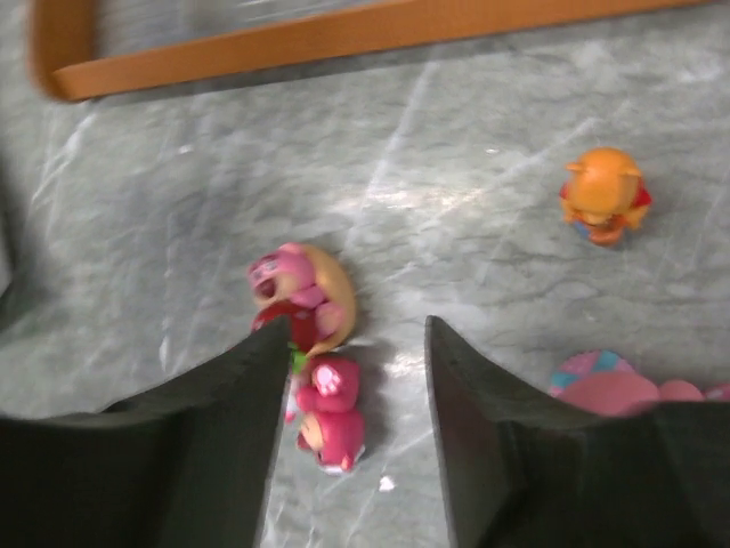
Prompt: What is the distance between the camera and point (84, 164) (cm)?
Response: 34.2cm.

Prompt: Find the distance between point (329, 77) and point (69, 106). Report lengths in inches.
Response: Around 9.3in, point to point.

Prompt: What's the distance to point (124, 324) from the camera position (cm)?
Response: Close to 32.8cm.

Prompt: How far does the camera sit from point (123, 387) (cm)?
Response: About 33.1cm.

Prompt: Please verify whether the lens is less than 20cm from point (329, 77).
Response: No.

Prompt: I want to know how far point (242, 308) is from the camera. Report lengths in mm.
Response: The depth is 281mm.

